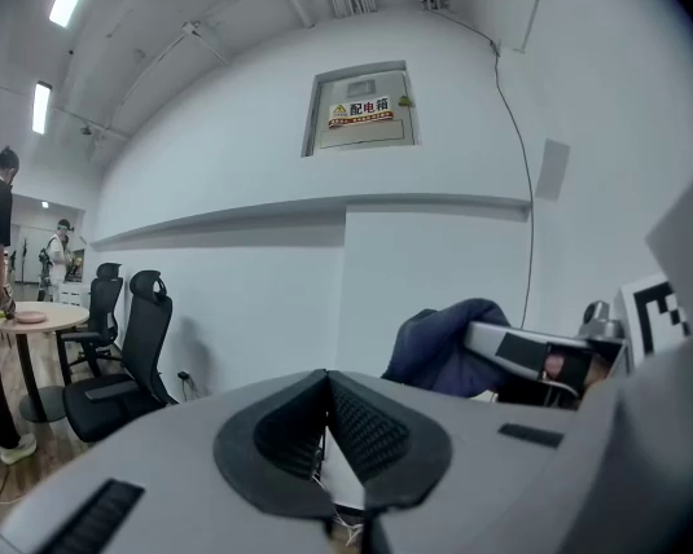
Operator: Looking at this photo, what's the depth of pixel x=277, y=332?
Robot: About 0.886 metres
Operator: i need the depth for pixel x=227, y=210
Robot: About 0.803 metres
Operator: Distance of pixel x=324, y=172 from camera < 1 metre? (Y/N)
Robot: Y
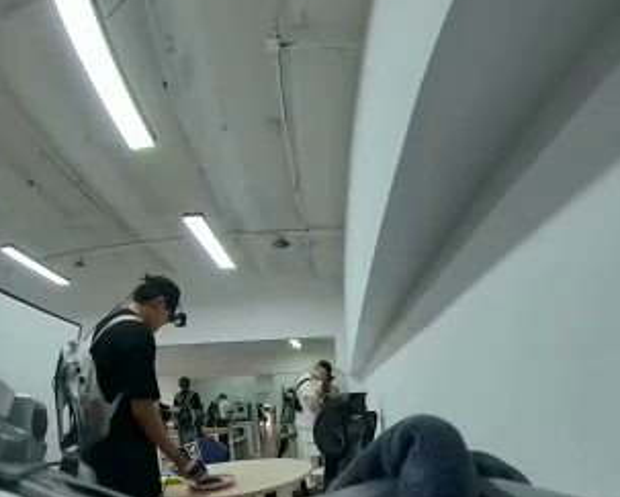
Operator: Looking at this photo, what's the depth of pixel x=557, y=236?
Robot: About 0.283 metres
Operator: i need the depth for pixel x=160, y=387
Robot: About 5.922 metres
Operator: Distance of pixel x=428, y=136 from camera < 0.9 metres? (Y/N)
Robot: Y
